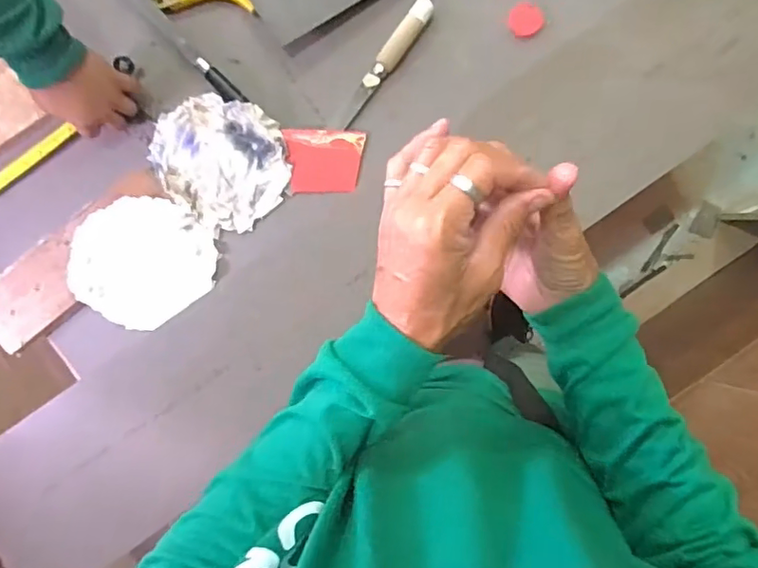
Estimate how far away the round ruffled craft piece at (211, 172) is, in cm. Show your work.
Opposite edges: (150, 164), (290, 164)
True size ≈ 19.4 cm
Size in the image = 290 - 150 = 140 px
Focal length ≈ 550 px
Distance = focal length * true size / size in the image = 550 * 19.4 / 140 = 76.2 cm
